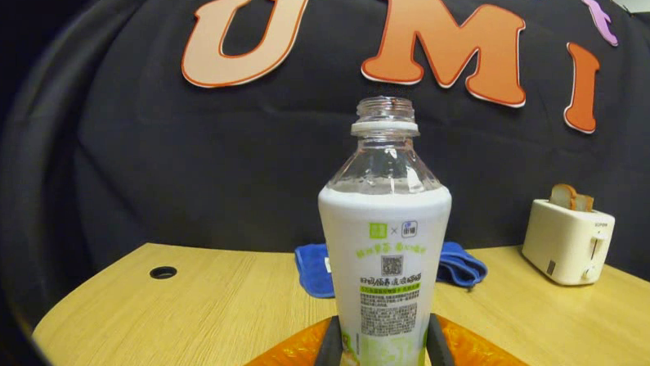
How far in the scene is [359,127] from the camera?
0.339 feet

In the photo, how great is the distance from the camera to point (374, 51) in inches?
16.50

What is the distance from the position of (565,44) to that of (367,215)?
2.576ft

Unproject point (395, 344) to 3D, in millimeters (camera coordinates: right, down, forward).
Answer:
(29, 84, 96)

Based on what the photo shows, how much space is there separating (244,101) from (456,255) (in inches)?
19.10

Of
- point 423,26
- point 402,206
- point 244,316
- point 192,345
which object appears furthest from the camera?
point 423,26

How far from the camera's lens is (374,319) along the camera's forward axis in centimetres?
9.5

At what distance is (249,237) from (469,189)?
45.3 centimetres

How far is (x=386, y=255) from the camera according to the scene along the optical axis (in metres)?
0.089

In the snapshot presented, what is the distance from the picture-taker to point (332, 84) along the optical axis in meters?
0.435

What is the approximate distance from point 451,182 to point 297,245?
33.7 centimetres

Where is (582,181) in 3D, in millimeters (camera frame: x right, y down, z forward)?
(680, -29, 447)

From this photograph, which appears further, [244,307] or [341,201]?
[244,307]

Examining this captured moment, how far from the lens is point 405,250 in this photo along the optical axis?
8.8 cm

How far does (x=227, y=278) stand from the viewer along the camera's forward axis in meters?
0.392

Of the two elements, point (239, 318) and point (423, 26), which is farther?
point (423, 26)

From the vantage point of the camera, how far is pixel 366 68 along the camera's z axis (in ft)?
1.385
